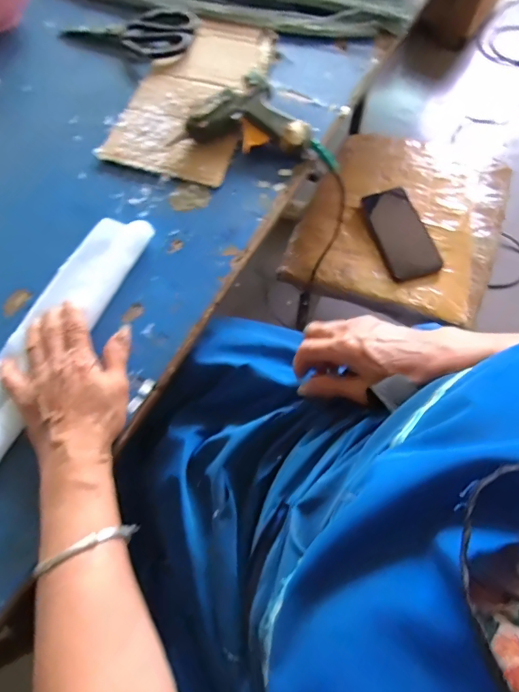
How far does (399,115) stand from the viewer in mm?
1420

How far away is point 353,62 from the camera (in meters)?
0.537

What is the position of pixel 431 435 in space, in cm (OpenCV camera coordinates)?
(8.5, 4.4, 20.8)

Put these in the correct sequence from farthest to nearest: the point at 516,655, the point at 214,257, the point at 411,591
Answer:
the point at 214,257 → the point at 411,591 → the point at 516,655

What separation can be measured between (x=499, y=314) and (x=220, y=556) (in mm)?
1115

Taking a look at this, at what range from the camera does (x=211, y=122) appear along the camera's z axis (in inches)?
18.22

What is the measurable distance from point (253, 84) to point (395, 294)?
34.7cm

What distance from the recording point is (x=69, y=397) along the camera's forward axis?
342 mm

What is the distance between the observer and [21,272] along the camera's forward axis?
45.7cm

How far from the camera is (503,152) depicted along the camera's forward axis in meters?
1.367

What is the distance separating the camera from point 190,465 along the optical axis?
38.9 centimetres

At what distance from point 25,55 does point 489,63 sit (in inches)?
63.50

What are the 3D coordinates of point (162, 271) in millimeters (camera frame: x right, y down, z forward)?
(-99, -76, 429)

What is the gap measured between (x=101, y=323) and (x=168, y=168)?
0.650 feet

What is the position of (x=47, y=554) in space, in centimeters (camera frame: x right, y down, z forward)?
(-14.1, 13.9, 28.1)

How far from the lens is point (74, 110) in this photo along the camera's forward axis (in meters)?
0.515

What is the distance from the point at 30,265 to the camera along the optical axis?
456mm

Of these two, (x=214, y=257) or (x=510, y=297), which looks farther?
(x=510, y=297)

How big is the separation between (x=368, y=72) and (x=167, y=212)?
12.42 inches

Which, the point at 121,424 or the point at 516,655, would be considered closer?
the point at 516,655

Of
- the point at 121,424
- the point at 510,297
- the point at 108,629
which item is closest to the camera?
the point at 108,629

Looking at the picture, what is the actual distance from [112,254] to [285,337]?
0.200m
